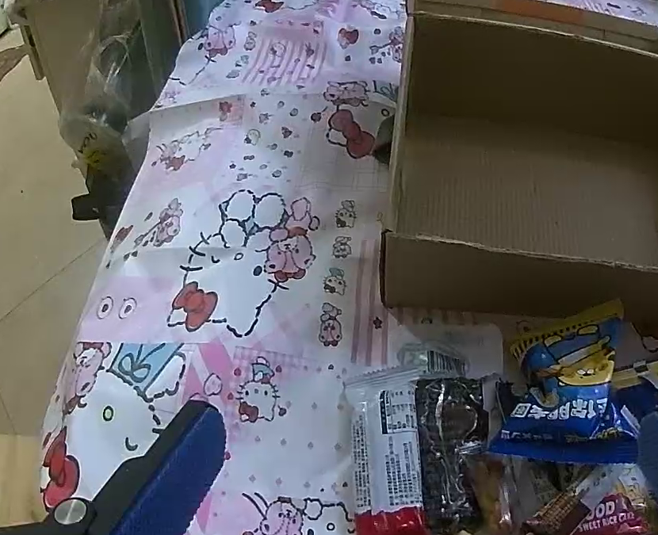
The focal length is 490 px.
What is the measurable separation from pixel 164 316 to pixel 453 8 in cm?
40.1

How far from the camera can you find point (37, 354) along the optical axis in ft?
2.775

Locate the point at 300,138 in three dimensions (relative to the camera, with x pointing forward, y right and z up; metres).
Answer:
(0.431, -0.028, 0.115)

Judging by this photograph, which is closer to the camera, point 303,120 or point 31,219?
point 303,120

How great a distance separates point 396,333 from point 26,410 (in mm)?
819

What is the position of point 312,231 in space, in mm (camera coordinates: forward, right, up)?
(361, -12, 26)

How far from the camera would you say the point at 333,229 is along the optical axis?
36.3 centimetres

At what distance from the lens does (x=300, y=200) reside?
15.07 inches

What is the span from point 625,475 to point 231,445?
0.219 m

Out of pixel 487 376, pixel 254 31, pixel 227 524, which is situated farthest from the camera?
pixel 254 31

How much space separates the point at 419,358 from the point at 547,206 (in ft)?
0.528

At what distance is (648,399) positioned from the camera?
23.0cm

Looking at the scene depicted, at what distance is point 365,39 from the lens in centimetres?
55.0

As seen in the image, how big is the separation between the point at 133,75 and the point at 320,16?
29.2 cm

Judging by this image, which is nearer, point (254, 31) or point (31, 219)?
point (254, 31)

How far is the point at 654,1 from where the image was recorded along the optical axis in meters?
0.778

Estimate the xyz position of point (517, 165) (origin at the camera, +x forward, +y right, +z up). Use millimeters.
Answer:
(363, 148, 83)

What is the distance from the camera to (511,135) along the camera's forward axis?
1.235 feet

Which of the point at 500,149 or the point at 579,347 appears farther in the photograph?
the point at 500,149

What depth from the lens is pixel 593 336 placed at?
245mm

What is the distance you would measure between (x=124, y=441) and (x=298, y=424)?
0.346 feet

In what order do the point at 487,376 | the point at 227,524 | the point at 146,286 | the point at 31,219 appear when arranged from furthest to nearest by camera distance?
the point at 31,219 → the point at 146,286 → the point at 487,376 → the point at 227,524

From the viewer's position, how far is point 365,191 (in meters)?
0.387
